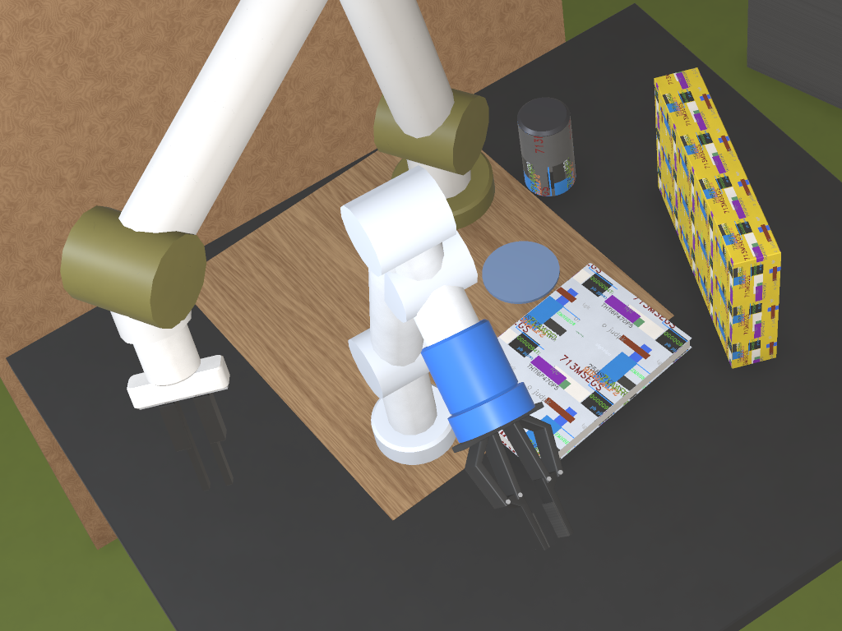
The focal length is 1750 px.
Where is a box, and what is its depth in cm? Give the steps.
Position in the image: (717, 218)
Edges: (661, 77), (775, 357)
Span in the image = sqrt((775 - 661)**2 + (357 - 77)**2) = 302 px
Physical span ~ 35.6 cm
Depth = focal length * physical span / span in the image = 1750 * 35.6 / 302 = 206.3 cm
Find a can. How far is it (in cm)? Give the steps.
Position in the image: (547, 146)
Edges: (541, 97), (551, 196)
Span in the image = sqrt((551 - 541)**2 + (196 - 97)**2) = 100 px
Physical span ~ 13.2 cm
Depth = focal length * physical span / span in the image = 1750 * 13.2 / 100 = 231.0 cm
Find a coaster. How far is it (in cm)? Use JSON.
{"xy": [520, 272], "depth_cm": 217.5}
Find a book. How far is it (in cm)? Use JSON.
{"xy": [588, 354], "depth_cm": 206.8}
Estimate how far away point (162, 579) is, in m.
1.982
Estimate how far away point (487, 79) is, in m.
2.705
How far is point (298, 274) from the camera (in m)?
2.225
